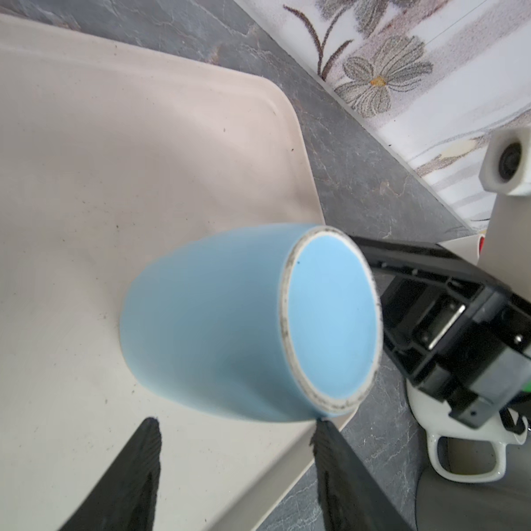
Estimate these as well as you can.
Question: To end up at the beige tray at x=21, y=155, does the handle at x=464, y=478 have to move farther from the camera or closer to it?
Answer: Closer.

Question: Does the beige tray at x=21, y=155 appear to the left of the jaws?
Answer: Yes.

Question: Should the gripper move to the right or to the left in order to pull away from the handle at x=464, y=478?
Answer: Left.

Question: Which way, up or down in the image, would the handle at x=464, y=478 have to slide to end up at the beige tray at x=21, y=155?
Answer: Up.

